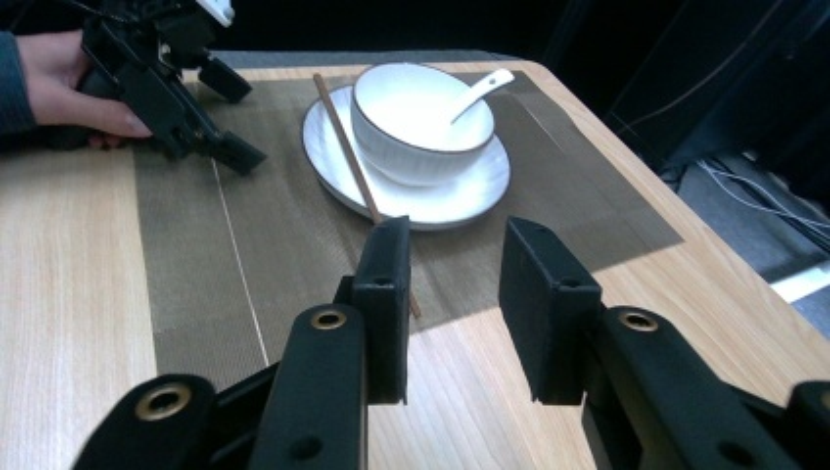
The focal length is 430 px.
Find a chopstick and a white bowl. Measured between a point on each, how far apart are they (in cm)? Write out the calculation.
Chopstick: pixel (318, 77), depth ≈ 38.1 cm
White bowl: pixel (421, 147), depth ≈ 29.3 cm
Difference across the image ≈ 12.2 cm
Depth difference = 38.1 − 29.3 = 8.8 cm
Total distance = √(difference across the image² + depth difference²) = √(12.2² + 8.8²) = 15.0 cm
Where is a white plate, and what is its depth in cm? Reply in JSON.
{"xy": [441, 206], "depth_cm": 36.0}
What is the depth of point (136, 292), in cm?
25.9
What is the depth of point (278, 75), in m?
0.436
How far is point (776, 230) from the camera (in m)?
1.546
